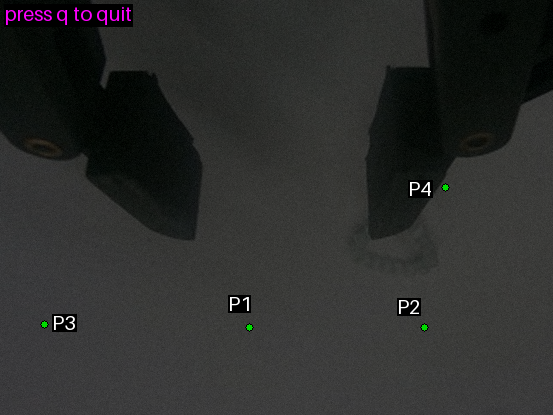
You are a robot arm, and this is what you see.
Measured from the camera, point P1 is 17.9 cm away.
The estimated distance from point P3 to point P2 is 17.7 cm.
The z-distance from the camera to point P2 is 18.5 cm.
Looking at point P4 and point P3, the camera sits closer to point P4.
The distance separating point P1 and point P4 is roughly 10.8 cm.
